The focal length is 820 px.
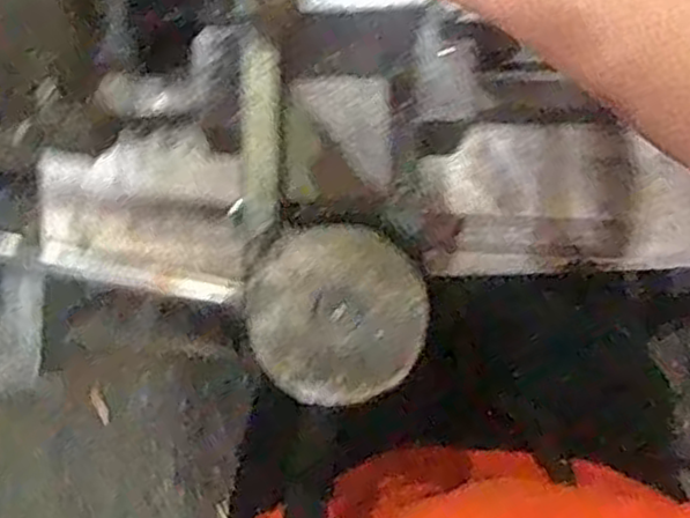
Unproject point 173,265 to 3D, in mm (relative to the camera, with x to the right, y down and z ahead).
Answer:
(-139, 5, 663)

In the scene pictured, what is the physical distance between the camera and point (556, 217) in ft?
2.189

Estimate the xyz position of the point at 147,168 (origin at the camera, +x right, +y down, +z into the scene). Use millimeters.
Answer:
(-154, -70, 631)

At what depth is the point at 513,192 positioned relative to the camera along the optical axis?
2.160ft

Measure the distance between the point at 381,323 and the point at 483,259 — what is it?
220 mm

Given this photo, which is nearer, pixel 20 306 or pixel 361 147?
pixel 361 147

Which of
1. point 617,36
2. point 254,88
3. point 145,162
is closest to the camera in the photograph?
point 617,36

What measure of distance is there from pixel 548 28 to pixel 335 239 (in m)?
0.176

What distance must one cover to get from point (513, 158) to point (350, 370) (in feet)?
0.875

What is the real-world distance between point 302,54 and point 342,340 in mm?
179

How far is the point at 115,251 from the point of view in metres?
0.653

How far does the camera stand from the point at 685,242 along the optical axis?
67.6 cm

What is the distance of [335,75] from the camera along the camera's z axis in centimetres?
51.5

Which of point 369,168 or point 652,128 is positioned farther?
point 369,168

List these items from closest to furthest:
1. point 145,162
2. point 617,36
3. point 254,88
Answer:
point 617,36 < point 254,88 < point 145,162

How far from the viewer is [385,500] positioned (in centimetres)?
54.0

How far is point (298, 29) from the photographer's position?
1.663 feet

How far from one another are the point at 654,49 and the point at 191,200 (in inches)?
14.97

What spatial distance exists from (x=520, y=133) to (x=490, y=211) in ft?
0.212

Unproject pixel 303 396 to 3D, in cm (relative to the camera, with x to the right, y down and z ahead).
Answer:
(-2.3, 7.6, 45.6)

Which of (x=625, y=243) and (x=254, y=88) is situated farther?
(x=625, y=243)

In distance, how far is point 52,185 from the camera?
62.9 centimetres

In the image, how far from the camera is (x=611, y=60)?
1.225 feet
